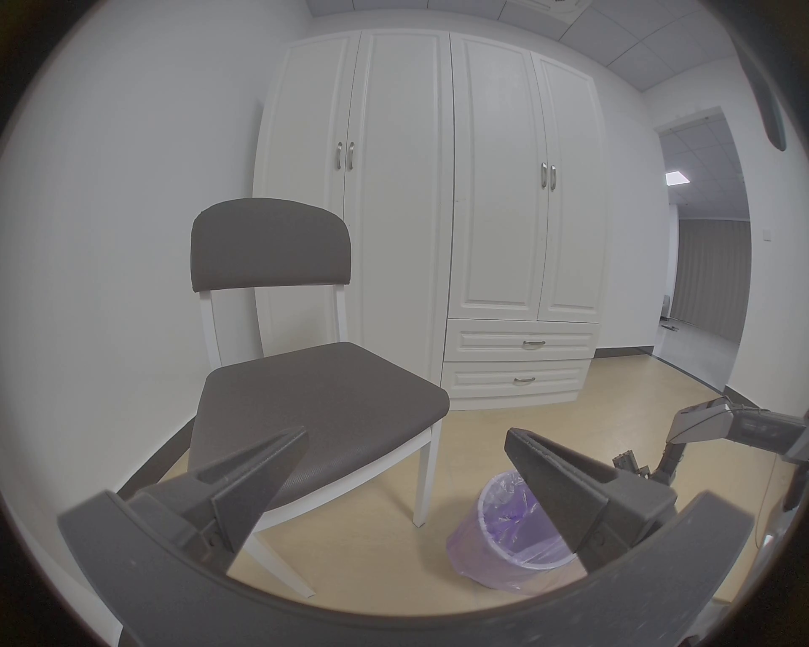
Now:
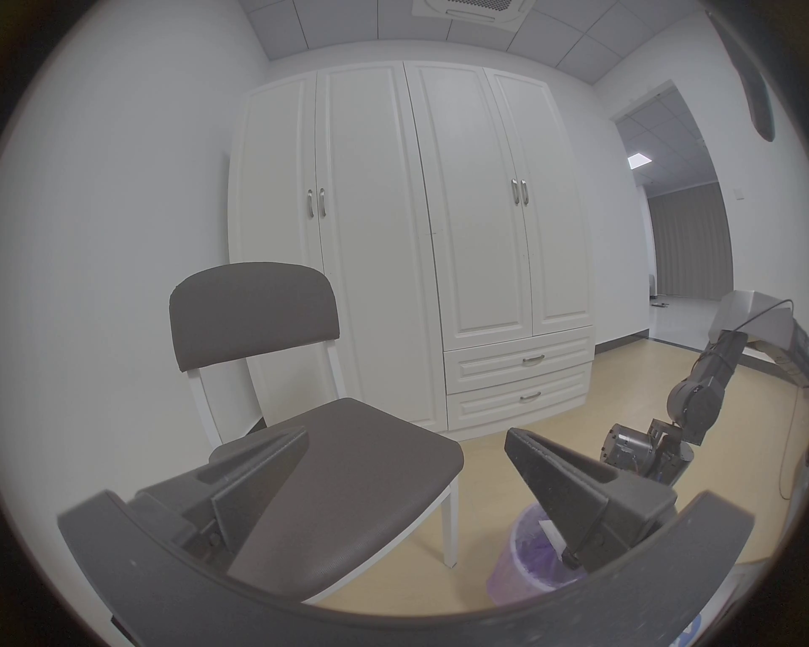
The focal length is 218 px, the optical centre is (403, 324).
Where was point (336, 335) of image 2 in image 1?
[347, 280]
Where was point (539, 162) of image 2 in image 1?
[572, 152]
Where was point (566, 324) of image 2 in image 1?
[572, 317]
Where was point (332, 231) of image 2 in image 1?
[356, 185]
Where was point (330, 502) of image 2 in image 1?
[315, 421]
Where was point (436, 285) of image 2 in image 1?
[451, 252]
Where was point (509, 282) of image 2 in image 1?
[523, 263]
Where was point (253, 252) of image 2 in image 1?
[276, 197]
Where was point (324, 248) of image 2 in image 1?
[346, 200]
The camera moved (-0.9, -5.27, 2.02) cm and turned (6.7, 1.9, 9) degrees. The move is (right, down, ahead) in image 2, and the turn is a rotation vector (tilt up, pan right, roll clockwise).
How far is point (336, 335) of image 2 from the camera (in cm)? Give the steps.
Same point in image 1: (347, 280)
Lens distortion: small
With the camera's turn undone = (347, 280) rotated by (-6.7, -1.9, -9) degrees = (336, 315)
Parallax in y = 315 - 335 = -20 px
Pixels from centre = 315 - 324 = -9 px
Depth = (focal length · move down - pixels from centre · move ahead) / parallax = (218 · (-5.27) - (-9) · 2.02) / (-20) = (-1148.86 - (-18.18)) / (-20) = -1130.68 / (-20) = 56.5 cm
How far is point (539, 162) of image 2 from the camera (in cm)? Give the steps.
Same point in image 1: (572, 152)
Lens distortion: too large to triangulate
Depth ≈ 72.4 cm
